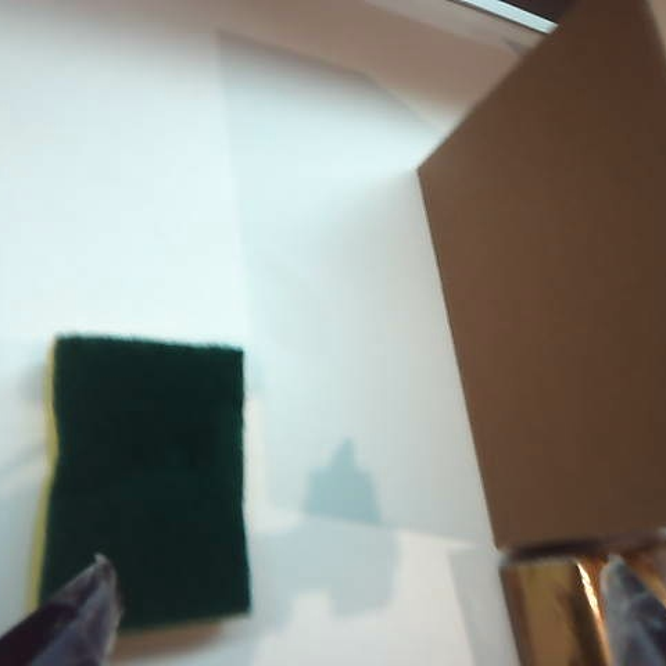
<question>To pick up the sponge, how wide is it across, in centimeters? Answer in a sentence.</question>
<answer>From the image, the width of the sponge is estimated at 7 centimeters.</answer>
<question>How much length does the sponge have, in centimeters? Answer in a sentence.</question>
<answer>Measured end to end, the sponge is approximately 10 centimeters.</answer>
